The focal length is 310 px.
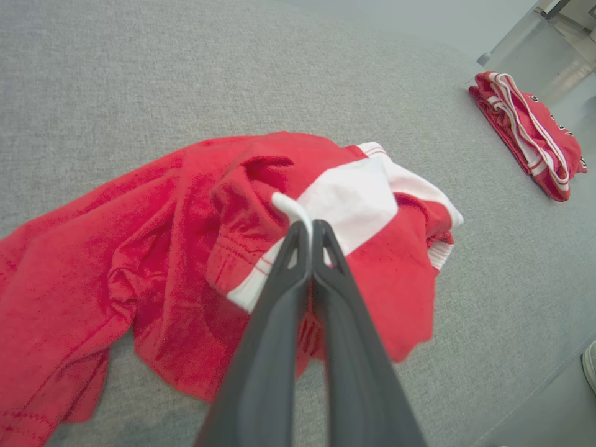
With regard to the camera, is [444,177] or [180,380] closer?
[180,380]

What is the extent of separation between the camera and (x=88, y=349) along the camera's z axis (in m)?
0.12

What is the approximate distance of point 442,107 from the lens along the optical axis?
342mm

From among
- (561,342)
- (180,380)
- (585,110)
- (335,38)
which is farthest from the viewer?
(585,110)

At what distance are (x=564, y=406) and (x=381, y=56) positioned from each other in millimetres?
821

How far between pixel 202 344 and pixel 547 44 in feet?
12.40

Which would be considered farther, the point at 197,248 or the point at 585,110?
the point at 585,110

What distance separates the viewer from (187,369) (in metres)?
0.14

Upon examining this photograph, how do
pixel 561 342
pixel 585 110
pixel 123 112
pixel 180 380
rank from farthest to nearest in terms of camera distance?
pixel 585 110
pixel 561 342
pixel 123 112
pixel 180 380

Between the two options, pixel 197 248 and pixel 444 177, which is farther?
pixel 444 177

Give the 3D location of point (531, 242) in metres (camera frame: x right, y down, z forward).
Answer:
(0.234, 0.019, 0.297)

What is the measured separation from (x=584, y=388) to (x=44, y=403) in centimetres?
102.6

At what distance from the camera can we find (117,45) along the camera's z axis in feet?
0.65

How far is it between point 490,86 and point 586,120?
2.33 metres

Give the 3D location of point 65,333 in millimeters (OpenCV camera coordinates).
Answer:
(-93, 44, 119)

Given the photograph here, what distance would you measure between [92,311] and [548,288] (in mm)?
361

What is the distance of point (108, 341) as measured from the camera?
0.414ft

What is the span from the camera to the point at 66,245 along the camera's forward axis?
0.12m

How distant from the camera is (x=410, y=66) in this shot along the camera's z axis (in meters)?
0.36

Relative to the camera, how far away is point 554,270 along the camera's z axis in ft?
0.97

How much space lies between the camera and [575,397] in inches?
26.03

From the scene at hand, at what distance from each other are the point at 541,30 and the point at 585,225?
12.115ft

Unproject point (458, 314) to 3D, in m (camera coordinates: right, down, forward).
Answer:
(0.117, 0.066, 0.220)
